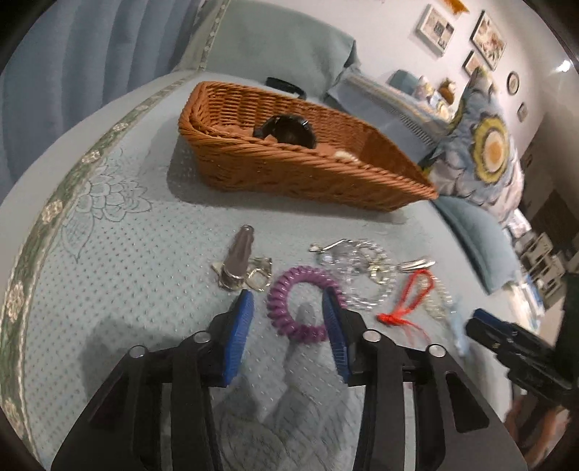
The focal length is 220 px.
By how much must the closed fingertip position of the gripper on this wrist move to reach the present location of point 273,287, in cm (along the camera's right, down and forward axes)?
(-0.9, -0.5, 0.4)

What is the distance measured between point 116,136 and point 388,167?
1.235ft

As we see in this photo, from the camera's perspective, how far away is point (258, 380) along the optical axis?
0.098 metres

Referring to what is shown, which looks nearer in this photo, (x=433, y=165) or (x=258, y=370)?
(x=258, y=370)

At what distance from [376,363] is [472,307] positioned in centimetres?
27.5

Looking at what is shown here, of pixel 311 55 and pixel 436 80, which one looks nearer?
pixel 311 55

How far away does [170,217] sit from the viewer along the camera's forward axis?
146 millimetres

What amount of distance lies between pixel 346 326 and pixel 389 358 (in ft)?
0.079

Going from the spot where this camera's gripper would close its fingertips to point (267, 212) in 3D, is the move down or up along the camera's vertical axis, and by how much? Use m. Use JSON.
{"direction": "up", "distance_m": 0.057}

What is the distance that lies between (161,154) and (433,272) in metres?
0.331

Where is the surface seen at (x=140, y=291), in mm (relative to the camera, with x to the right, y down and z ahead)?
(-85, 29, 105)

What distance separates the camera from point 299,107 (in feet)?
0.914

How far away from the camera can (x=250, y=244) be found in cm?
15.5

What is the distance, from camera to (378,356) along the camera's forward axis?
0.207ft

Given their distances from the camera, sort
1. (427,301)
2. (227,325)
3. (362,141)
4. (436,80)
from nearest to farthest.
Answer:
1. (227,325)
2. (427,301)
3. (362,141)
4. (436,80)

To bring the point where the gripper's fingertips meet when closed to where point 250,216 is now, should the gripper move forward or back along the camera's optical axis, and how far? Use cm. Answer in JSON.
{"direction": "forward", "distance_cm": 4.5}

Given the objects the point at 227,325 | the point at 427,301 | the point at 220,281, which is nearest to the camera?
the point at 227,325

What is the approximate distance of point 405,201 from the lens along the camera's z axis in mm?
238

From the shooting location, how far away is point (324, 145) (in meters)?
0.315

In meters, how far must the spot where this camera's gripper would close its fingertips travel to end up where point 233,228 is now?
0.067

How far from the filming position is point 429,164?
1.453 ft

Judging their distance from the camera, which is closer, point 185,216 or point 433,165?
point 185,216

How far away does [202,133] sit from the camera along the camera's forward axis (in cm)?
12.2

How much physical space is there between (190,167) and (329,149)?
208 mm

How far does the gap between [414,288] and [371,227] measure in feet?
0.262

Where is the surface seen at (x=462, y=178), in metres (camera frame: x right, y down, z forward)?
(0.404, -0.142, 0.388)

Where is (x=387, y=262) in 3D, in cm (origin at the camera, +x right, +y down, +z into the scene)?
(9.4, 2.2, 19.8)
